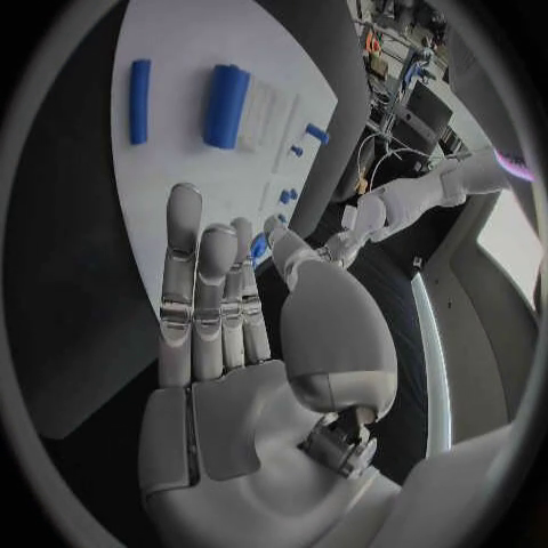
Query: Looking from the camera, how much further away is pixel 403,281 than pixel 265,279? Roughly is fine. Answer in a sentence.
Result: Depth-wise, pixel 403,281 exceeds pixel 265,279 by 1.3 m.
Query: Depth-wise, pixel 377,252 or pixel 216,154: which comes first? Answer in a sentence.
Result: Of pixel 377,252 and pixel 216,154, the one in front from the camera's view is pixel 216,154.
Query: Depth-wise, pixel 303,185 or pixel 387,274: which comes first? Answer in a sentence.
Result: Of pixel 303,185 and pixel 387,274, the shallower in depth is pixel 303,185.
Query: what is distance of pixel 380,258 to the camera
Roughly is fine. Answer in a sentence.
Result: The distance between the camera and pixel 380,258 comes out to 2.3 m.
